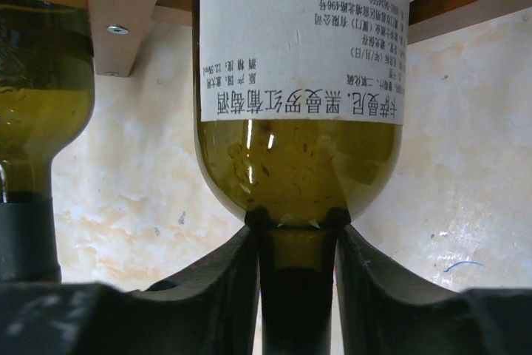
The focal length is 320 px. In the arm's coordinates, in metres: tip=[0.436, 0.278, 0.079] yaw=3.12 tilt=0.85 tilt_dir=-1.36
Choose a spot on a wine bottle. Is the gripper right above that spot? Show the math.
Wine bottle: at (300, 59)
Where the gripper would land: (299, 223)
Error right in the image ≈ 0.018 m
Error up in the image ≈ 0.055 m
Image right, in the arm's axes = (cos(yaw), sin(yaw)) = (cos(3.12), sin(3.12)) = (-1.000, 0.022)
Image up, in the arm's axes = (-sin(yaw), cos(yaw)) = (-0.022, -1.000)
Move = error right · image right + error up · image up = 0.018 · (-1.000, 0.022) + 0.055 · (-0.022, -1.000) = (-0.019, -0.055) m
Goal = tip + move = (0.436, 0.278) + (-0.019, -0.055) = (0.417, 0.223) m
Distance to move = √((-0.019)² + (-0.055)²) = 0.058 m
Lined up (within 0.02 m)? 0.058 ≥ 0.02, so no
